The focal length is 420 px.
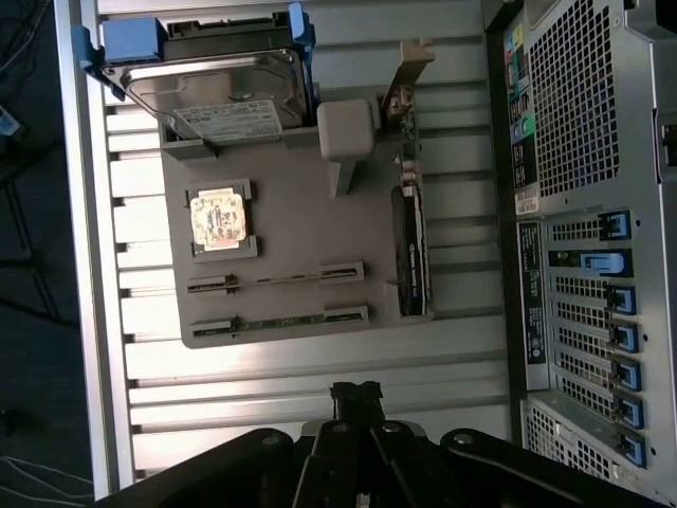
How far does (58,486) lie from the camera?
3.988ft

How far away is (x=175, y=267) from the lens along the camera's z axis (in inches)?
13.94

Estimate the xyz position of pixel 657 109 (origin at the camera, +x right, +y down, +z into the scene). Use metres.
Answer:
(0.152, -0.071, 0.196)

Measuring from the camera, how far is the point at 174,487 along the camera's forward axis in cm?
7.9

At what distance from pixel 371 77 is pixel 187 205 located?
0.192m

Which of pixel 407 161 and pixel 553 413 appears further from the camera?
pixel 553 413

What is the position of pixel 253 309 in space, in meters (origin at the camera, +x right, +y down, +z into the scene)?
(-0.071, 0.043, 0.354)

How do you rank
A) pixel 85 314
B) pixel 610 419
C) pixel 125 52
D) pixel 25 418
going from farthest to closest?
pixel 25 418 → pixel 85 314 → pixel 610 419 → pixel 125 52

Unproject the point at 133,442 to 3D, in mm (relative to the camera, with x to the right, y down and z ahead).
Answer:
(-178, 161, 361)

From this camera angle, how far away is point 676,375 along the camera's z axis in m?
0.197

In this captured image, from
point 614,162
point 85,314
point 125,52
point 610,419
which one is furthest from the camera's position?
point 85,314

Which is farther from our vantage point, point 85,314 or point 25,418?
point 25,418

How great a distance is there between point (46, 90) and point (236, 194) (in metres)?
1.210

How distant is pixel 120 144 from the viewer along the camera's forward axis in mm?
359

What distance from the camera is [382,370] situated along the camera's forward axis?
14.16 inches

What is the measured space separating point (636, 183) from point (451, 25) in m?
0.230

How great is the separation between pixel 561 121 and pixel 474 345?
0.191 m

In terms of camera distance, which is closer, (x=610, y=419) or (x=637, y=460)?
(x=637, y=460)

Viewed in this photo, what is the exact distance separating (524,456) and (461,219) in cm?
29.1

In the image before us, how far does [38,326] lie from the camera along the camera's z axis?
1.180m

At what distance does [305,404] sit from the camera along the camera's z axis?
0.359m

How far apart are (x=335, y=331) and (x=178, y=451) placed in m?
0.173

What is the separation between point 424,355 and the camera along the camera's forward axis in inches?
14.20
